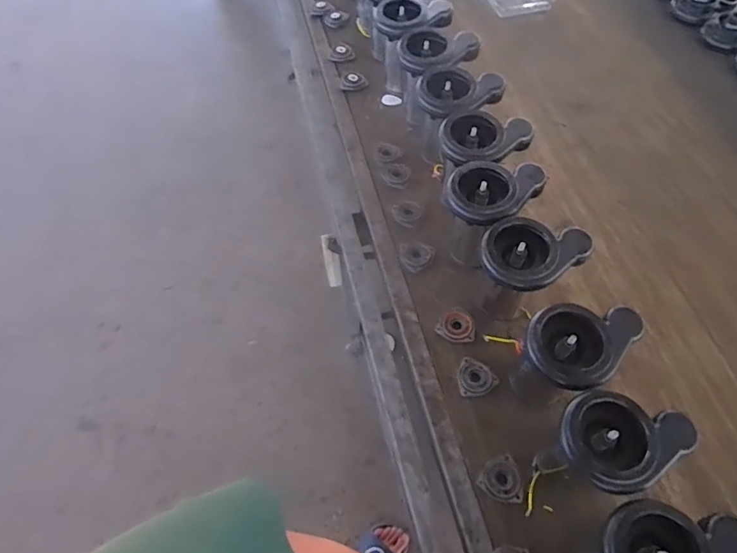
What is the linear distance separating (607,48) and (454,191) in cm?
77.7

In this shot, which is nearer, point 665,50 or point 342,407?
point 665,50

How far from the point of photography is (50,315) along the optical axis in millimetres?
1914

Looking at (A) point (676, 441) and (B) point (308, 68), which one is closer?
(A) point (676, 441)

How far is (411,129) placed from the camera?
3.704ft

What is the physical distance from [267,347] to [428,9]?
1198 millimetres

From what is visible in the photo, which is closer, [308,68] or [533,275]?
[533,275]

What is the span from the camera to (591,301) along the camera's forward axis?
90.6 centimetres

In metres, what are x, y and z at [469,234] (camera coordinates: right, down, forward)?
(0.194, -0.079, 0.919)

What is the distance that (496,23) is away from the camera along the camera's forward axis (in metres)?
1.32

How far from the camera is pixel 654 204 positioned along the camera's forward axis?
97.9cm

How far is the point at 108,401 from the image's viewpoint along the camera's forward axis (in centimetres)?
168.5

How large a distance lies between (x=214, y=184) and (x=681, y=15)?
1842 millimetres

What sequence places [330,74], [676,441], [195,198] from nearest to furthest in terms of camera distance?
[676,441] < [330,74] < [195,198]

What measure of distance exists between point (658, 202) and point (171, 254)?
68.68 inches

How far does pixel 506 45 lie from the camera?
126.6 cm

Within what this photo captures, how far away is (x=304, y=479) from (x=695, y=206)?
1.33 meters

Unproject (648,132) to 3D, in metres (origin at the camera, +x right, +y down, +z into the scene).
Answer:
(0.638, -0.327, 1.074)

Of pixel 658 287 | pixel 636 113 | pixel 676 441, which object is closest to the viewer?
pixel 676 441

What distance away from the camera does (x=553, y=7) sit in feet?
4.41

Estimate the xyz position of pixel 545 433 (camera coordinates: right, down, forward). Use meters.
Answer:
(0.285, 0.252, 0.768)

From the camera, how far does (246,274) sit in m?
1.91

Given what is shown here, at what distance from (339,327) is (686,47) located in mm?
1326
